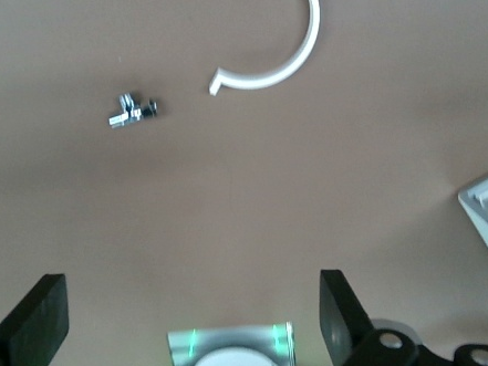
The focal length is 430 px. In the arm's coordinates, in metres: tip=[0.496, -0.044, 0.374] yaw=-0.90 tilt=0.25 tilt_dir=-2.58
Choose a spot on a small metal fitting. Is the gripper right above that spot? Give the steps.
Small metal fitting: at (134, 112)
Spot straight below the gripper: (221, 68)
Gap right in the image ≈ -0.108 m
Gap up in the image ≈ -0.049 m
Image right, in the arm's axes = (cos(yaw), sin(yaw)) = (cos(-0.90), sin(-0.90)) = (0.622, -0.783)
Image up, in the arm's axes = (-sin(yaw), cos(yaw)) = (0.783, 0.622)
Move = gap right * image right + gap up * image up = -0.108 * (0.622, -0.783) + (-0.049) * (0.783, 0.622) = (-0.106, 0.054) m
Target = tip + move = (0.496, -0.044) + (-0.106, 0.054) = (0.390, 0.010) m
Distance to move = sqrt((-0.106)^2 + 0.054^2) = 0.119 m
Lined up (within 0.02 m)? 0.119 >= 0.02, so no
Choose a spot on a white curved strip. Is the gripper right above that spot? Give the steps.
White curved strip: at (227, 79)
Spot straight below the gripper: (221, 68)
Gap right in the image ≈ 0.006 m
Gap up in the image ≈ -0.010 m
Image right, in the arm's axes = (cos(yaw), sin(yaw)) = (cos(-0.90), sin(-0.90)) = (0.622, -0.783)
Image up, in the arm's axes = (-sin(yaw), cos(yaw)) = (0.783, 0.622)
Move = gap right * image right + gap up * image up = 0.006 * (0.622, -0.783) + (-0.010) * (0.783, 0.622) = (-0.004, -0.011) m
Target = tip + move = (0.496, -0.044) + (-0.004, -0.011) = (0.492, -0.055) m
Distance to move = sqrt((-0.004)^2 + (-0.011)^2) = 0.012 m
Lined up (within 0.02 m)? 0.012 < 0.02, so yes
